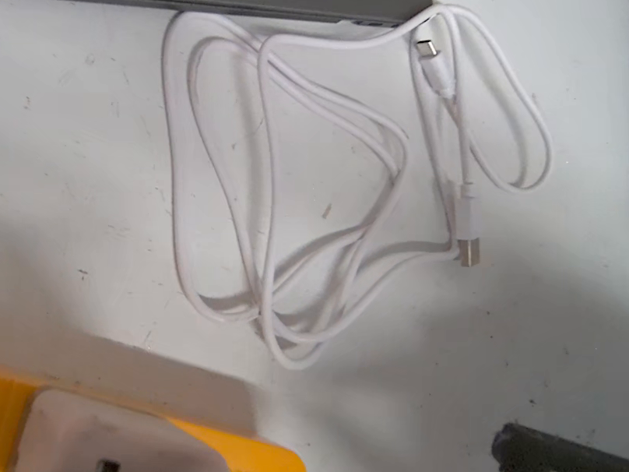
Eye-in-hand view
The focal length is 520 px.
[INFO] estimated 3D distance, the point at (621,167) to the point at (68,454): 0.378m
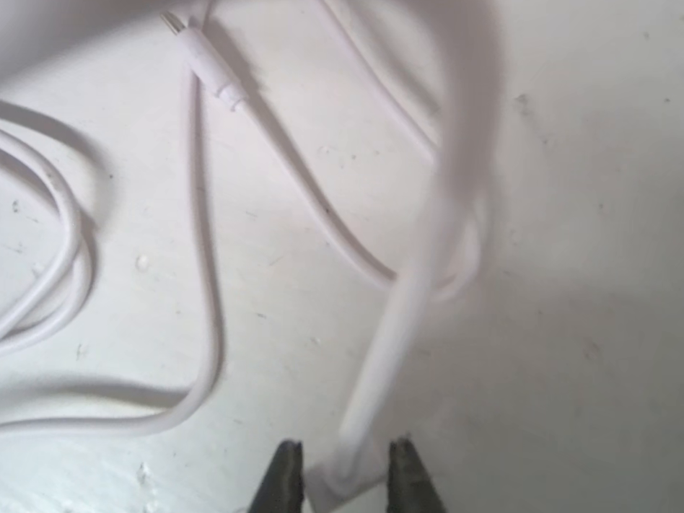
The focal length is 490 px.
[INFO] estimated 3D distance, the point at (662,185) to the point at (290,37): 0.108m
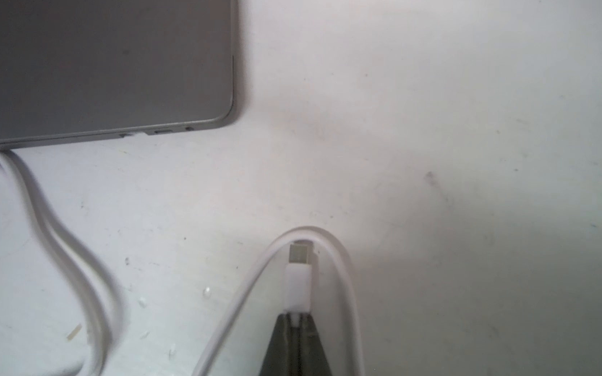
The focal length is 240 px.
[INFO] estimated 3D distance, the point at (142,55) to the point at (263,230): 0.097m
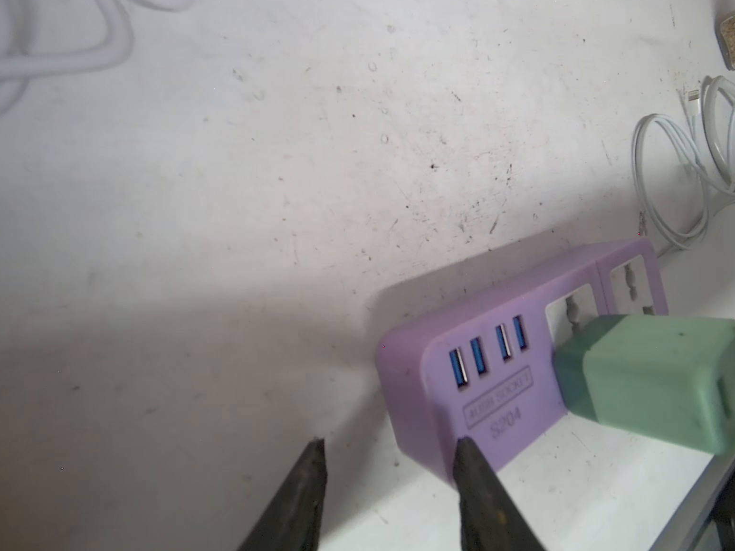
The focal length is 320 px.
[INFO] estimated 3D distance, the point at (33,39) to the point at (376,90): 0.102m
